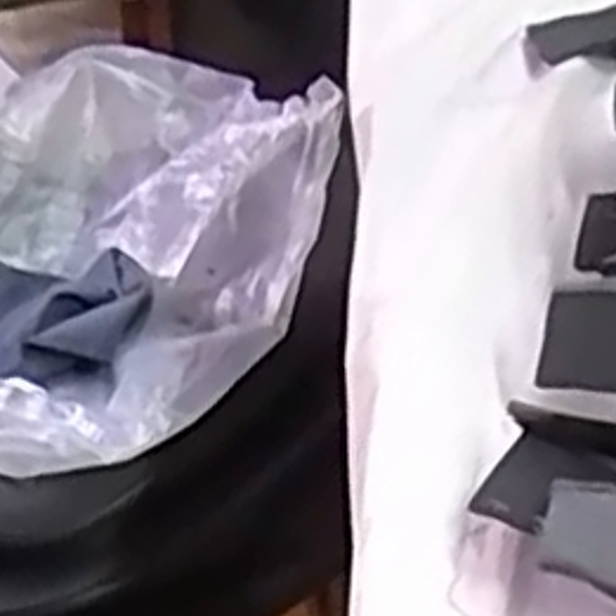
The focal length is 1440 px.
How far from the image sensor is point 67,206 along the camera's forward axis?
1.148m

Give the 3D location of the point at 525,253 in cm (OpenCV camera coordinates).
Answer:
(9.4, -2.3, 63.6)

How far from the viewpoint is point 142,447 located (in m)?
0.922

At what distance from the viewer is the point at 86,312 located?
3.336ft

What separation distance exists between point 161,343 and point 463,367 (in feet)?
1.540

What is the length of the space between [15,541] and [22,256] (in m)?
0.266

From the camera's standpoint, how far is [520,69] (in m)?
0.785

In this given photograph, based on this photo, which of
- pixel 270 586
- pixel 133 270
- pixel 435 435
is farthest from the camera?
pixel 133 270

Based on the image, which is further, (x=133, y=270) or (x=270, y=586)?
(x=133, y=270)

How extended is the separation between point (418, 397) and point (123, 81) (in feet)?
2.229

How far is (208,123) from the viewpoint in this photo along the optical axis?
3.827 feet

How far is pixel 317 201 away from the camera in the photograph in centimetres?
105.5

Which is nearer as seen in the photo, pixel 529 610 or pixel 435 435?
pixel 529 610

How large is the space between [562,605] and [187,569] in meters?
0.519

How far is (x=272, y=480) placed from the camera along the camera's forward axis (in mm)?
975

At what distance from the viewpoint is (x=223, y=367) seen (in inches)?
40.00

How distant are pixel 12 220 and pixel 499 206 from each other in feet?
1.878

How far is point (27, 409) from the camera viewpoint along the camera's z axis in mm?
859

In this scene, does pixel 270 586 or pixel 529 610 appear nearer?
pixel 529 610

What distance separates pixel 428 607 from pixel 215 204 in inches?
24.22

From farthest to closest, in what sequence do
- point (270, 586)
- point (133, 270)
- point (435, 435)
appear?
point (133, 270), point (270, 586), point (435, 435)

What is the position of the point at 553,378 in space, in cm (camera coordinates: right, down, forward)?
(9.1, 2.7, 53.7)

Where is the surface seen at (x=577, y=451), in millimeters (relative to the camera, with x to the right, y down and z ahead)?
(92, 49, 491)
